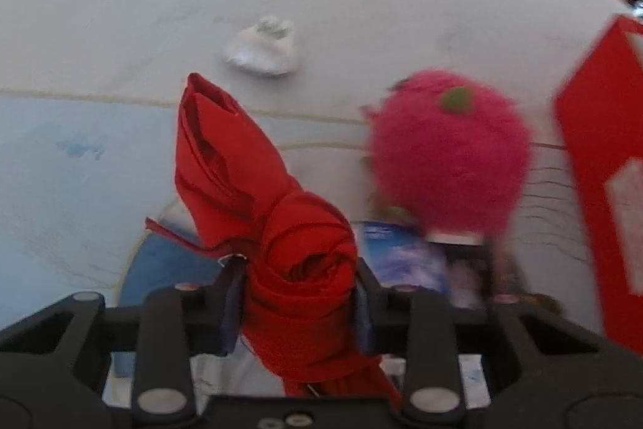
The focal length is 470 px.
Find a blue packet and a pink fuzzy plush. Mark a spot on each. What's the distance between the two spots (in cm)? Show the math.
Blue packet: pixel (404, 258), depth ≈ 22.1 cm
Pink fuzzy plush: pixel (450, 153), depth ≈ 20.4 cm
Gap in the image plane ≈ 5.4 cm
Depth gap = 22.1 − 20.4 = 1.7 cm
Straight-line distance = √(gap in the image plane² + depth gap²) = √(5.4² + 1.7²) = 5.7 cm
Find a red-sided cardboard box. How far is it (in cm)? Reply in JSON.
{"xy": [640, 209], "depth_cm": 22.9}
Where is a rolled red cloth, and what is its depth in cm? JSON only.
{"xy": [267, 209], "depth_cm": 12.9}
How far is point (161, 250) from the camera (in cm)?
24.5
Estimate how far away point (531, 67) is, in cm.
37.0
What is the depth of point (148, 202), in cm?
25.9
